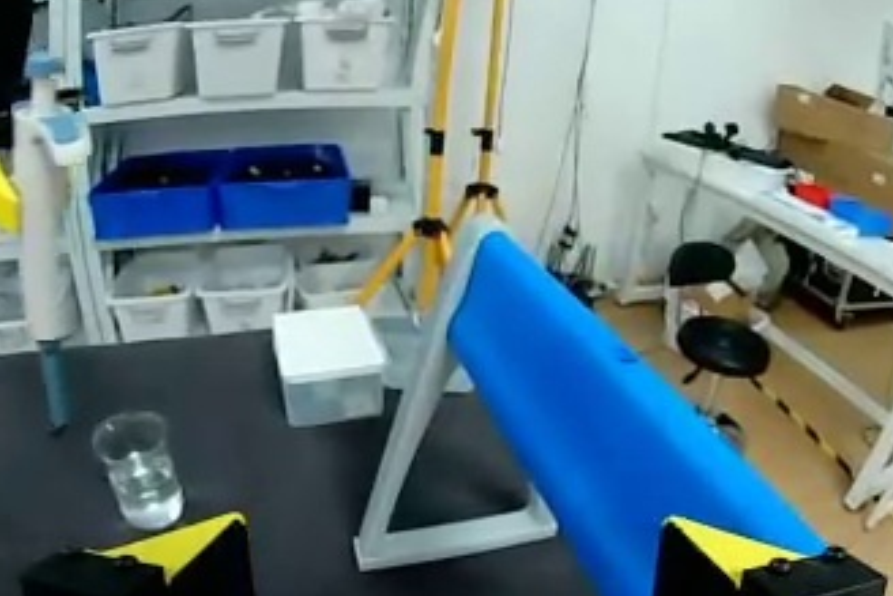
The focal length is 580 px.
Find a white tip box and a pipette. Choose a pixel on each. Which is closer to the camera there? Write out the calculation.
White tip box: pixel (328, 366), depth ~ 55.0 cm
Pipette: pixel (53, 246), depth ~ 21.6 cm
Comparison: 21.6 < 55.0
Closer: pipette
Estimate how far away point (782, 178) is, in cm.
186.2
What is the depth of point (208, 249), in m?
1.981
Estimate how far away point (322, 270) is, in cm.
207.3
